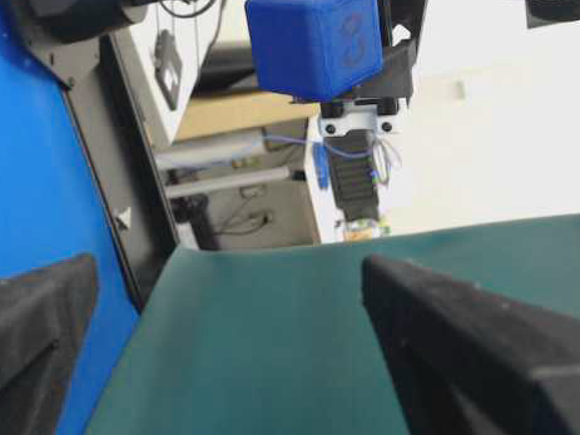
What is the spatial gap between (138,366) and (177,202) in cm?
198.1

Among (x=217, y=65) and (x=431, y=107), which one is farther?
(x=431, y=107)

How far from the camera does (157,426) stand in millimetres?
717

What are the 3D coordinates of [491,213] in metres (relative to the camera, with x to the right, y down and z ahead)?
(0.730, -0.013, 2.998)

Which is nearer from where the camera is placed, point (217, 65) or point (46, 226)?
point (46, 226)

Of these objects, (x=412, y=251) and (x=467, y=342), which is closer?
(x=467, y=342)

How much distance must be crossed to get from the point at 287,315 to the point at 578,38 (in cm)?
230.2

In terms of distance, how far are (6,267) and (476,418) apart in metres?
0.563

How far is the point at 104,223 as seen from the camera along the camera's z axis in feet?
2.668

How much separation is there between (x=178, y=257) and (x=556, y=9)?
2.058 ft

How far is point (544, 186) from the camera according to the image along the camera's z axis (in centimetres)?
295.2

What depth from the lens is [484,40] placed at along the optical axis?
2.846 meters

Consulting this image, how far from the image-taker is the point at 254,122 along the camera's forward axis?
2522 millimetres

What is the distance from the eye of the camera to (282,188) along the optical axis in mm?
3124

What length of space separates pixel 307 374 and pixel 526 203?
2.368 m

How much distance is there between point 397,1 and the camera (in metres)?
0.420

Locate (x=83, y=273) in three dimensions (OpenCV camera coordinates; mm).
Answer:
(-37, 10, 142)

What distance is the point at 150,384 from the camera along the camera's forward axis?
0.771m

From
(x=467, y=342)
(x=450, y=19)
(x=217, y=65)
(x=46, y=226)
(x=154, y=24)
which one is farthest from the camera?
(x=450, y=19)

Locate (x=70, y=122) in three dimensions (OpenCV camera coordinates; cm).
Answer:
(-20.8, -9.1, 76.5)

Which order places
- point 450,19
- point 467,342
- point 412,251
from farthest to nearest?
1. point 450,19
2. point 412,251
3. point 467,342

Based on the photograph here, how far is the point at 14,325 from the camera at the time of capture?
0.110 meters

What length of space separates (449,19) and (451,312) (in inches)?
112.45
